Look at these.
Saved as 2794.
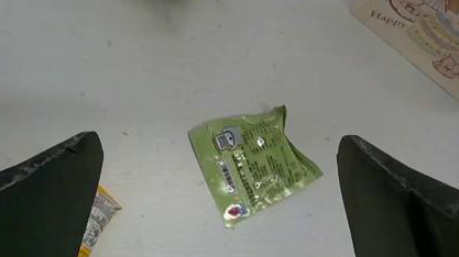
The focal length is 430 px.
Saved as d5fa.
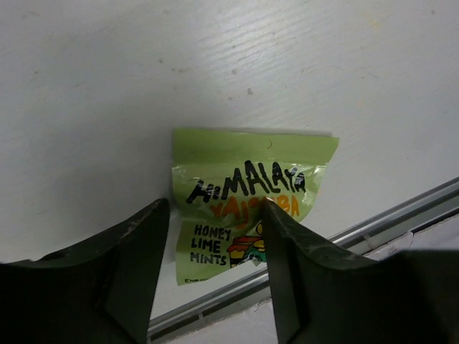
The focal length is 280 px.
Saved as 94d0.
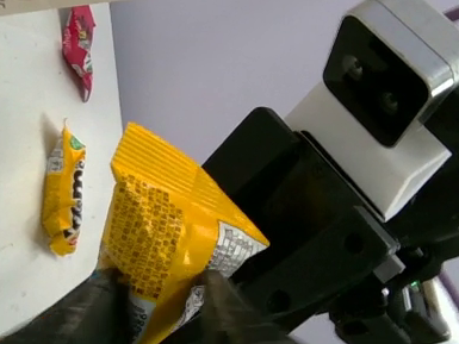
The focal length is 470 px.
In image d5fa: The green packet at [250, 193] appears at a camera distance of 14.6 cm.
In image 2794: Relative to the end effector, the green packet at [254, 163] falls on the right.
